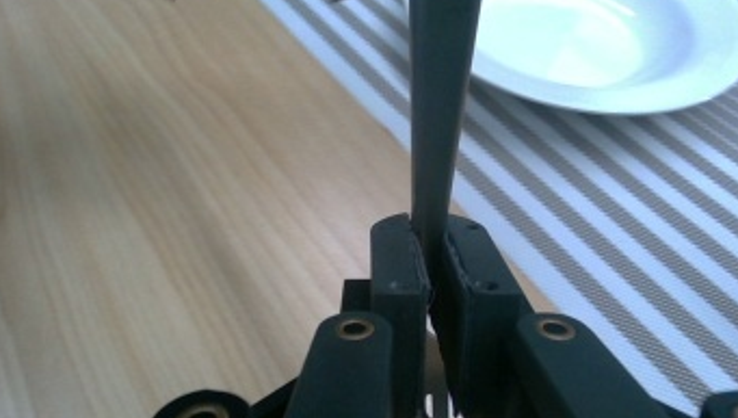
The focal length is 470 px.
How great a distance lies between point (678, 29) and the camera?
30.5cm

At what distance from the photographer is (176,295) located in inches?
8.55

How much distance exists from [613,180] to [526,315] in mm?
212

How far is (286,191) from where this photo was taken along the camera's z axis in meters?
0.25

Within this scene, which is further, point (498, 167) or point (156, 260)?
point (498, 167)

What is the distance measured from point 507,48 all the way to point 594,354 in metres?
0.29

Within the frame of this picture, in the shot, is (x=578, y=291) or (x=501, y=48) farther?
(x=501, y=48)

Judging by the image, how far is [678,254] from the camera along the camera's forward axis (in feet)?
0.74

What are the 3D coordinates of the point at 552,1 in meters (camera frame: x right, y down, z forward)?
(0.135, -0.152, 0.346)

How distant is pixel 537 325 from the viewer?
0.07 metres

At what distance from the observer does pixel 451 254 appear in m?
0.09

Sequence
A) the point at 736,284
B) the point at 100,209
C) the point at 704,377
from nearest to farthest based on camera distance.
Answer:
the point at 704,377
the point at 736,284
the point at 100,209

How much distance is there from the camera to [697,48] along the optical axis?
0.28m

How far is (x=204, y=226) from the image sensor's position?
239 mm

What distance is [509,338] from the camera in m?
0.07

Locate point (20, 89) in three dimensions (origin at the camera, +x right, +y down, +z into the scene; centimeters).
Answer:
(-21.8, -7.4, 30.1)

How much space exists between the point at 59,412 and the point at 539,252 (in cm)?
22.0

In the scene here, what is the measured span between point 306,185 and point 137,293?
0.10 meters

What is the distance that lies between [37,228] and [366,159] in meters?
0.17

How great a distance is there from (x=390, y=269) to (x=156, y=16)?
0.34m

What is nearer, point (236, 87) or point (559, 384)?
point (559, 384)

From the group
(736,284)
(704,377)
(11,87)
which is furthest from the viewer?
(11,87)

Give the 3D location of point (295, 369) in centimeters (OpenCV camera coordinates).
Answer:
(-3.1, 6.8, 19.7)
